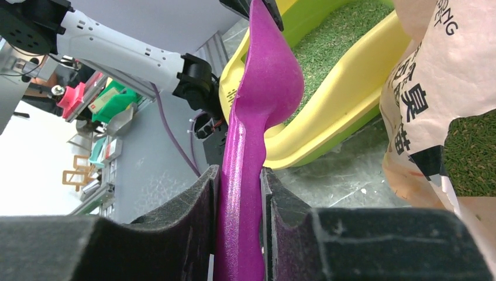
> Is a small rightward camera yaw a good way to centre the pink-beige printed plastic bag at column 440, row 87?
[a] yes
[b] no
a
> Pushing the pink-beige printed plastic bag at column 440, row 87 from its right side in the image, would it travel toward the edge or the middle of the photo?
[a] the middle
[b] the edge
a
